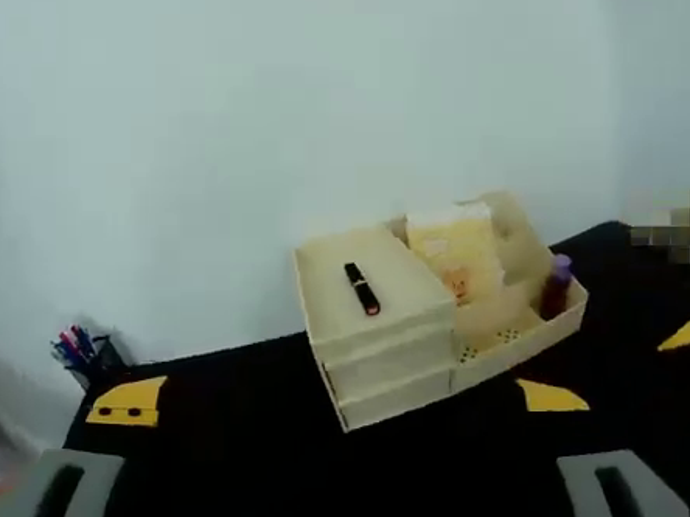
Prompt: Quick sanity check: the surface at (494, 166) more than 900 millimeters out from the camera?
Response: No.

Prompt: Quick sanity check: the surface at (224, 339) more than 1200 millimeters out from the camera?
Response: No.

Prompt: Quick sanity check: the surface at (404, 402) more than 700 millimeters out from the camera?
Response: No.

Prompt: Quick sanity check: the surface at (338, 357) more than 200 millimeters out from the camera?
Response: Yes.

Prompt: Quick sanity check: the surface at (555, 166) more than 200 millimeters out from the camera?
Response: Yes.

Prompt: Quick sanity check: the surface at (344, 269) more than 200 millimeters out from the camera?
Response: Yes.

